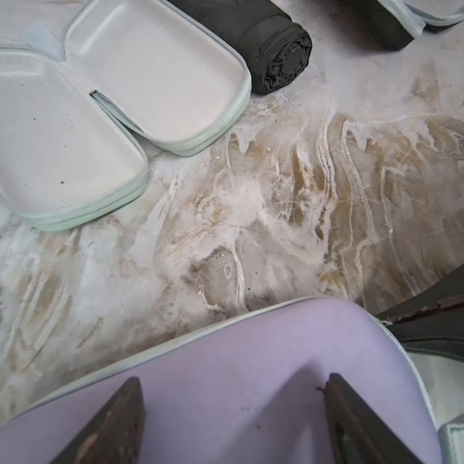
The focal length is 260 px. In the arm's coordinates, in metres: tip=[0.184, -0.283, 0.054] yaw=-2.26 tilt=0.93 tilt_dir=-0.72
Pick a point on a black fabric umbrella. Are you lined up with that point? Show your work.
Black fabric umbrella: pixel (251, 24)
Where the gripper would land if lowered vertically: (235, 388)
Offset right in the picture ≈ 0.013 m
Offset up in the picture ≈ 0.232 m
Picture right, in the arm's axes = (cos(yaw), sin(yaw)) = (cos(-2.26), sin(-2.26)) = (-0.636, -0.772)
Picture up, in the arm's axes = (-sin(yaw), cos(yaw)) = (0.772, -0.636)
Move = offset right × picture right + offset up × picture up = 0.013 × (-0.636, -0.772) + 0.232 × (0.772, -0.636) = (0.171, -0.158) m
Goal = tip + move = (0.184, -0.283) + (0.171, -0.158) = (0.355, -0.441) m
Length of the move = √(0.171² + (-0.158)²) = 0.233 m
Lined up (within 0.02 m)? 0.233 ≥ 0.02, so no
